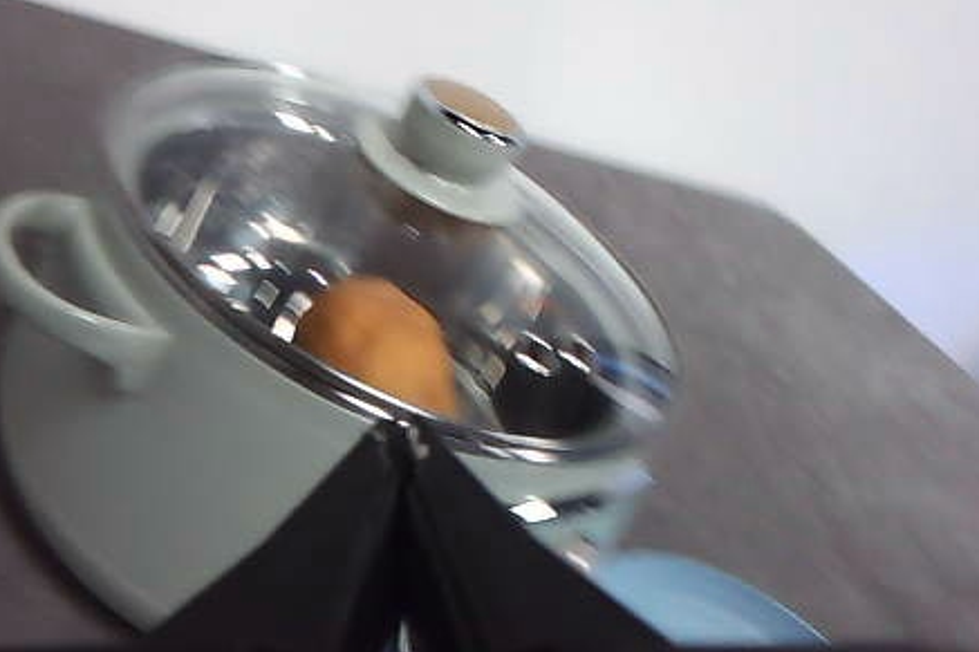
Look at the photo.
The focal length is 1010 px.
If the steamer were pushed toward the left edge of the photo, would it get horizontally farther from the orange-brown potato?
yes
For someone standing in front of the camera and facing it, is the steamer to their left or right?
right
